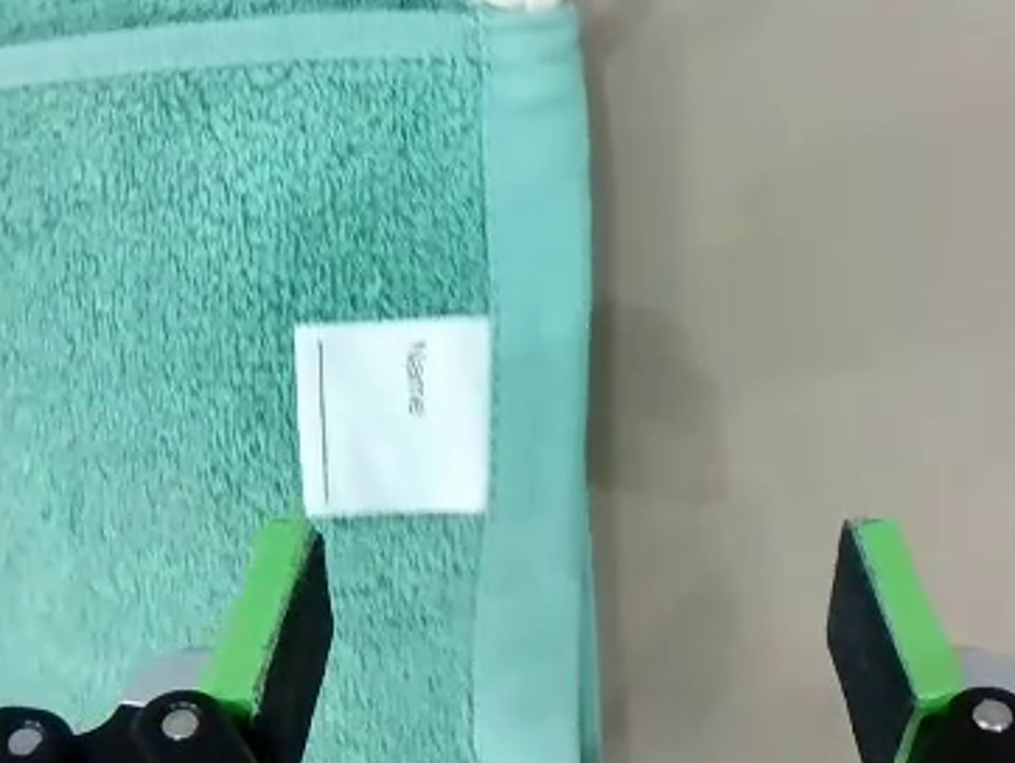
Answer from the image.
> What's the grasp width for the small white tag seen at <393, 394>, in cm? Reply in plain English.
To fit around the small white tag seen at <393, 394>, the fingers should spread 3.2 cm.
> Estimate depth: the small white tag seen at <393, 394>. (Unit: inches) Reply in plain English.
The small white tag seen at <393, 394> has a depth from the camera of 6.7 in.
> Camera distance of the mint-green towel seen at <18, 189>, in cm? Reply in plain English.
The distance from the camera to the mint-green towel seen at <18, 189> is 16.9 cm.
